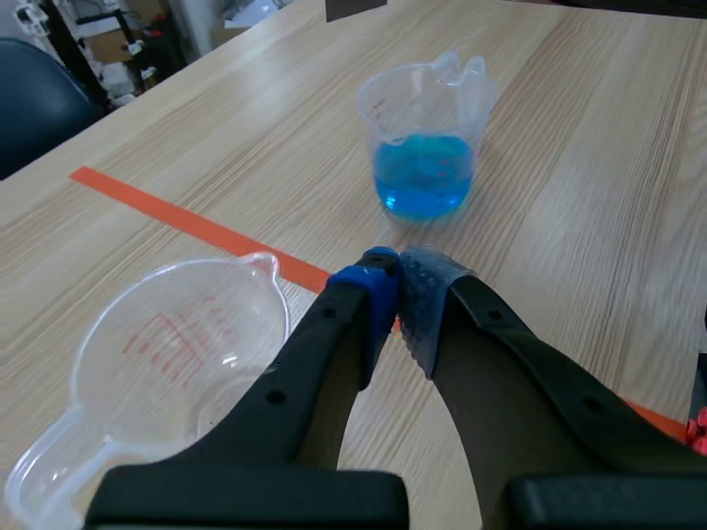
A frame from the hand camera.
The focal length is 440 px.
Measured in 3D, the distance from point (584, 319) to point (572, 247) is 6.2 cm.
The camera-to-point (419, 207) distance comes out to 32.1 cm.
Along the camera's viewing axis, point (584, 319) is 26.9 cm out.
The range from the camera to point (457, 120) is 32.1 cm.
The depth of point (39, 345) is 29.8 cm.
